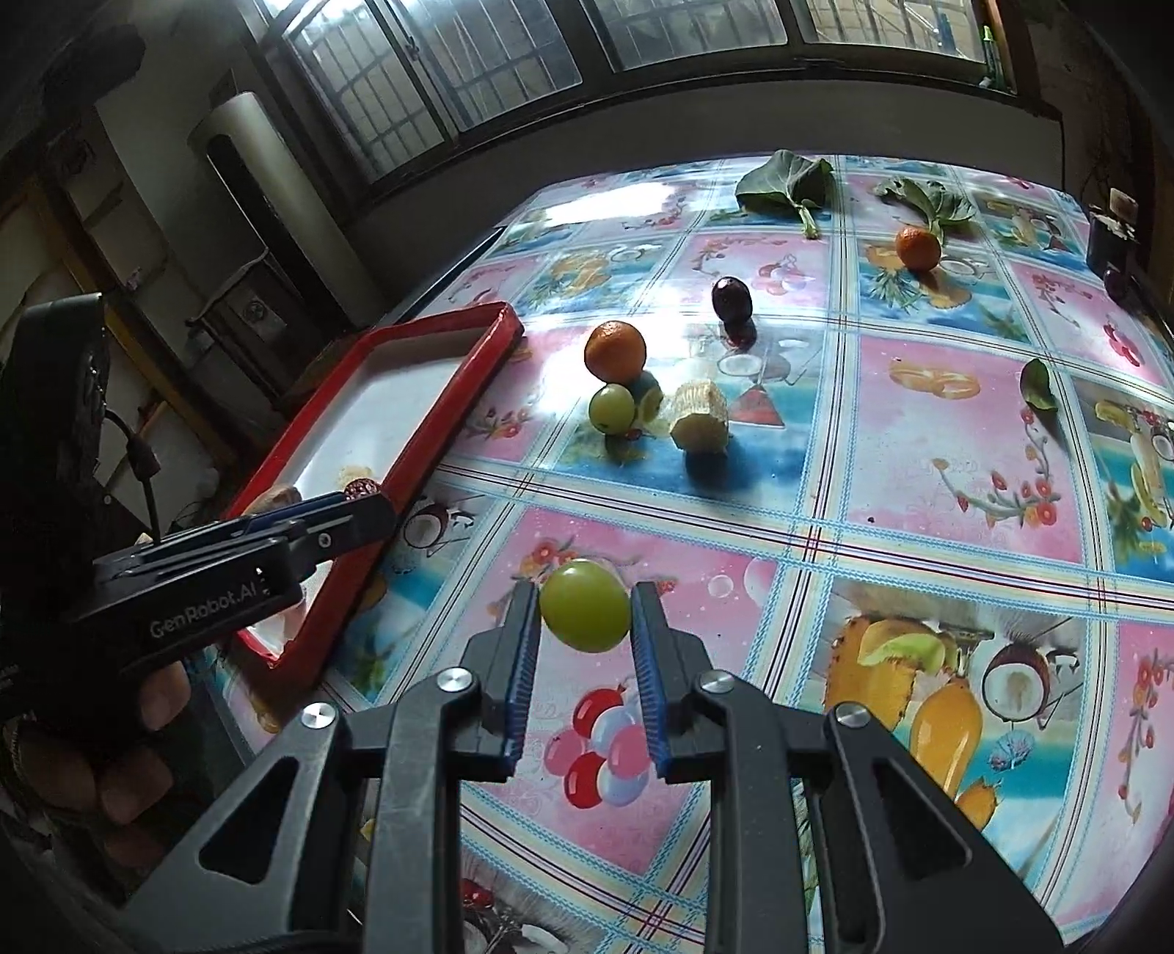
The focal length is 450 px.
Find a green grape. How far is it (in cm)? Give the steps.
Position in the image: (585, 604)
Endpoints: (549, 576), (623, 638)
Size in the image = sqrt((623 - 549)^2 + (638 - 576)^2) = 97 px
True size: about 2.5 cm
Distance from the camera = focal length * true size / size in the image = 450 * 2.5 / 97 = 11.6 cm
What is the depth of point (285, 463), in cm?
34.9
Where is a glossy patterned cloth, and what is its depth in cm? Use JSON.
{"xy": [890, 494], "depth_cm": 15.5}
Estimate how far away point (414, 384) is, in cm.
35.2
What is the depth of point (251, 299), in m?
1.268
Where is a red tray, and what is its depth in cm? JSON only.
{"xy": [401, 392], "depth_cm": 35.5}
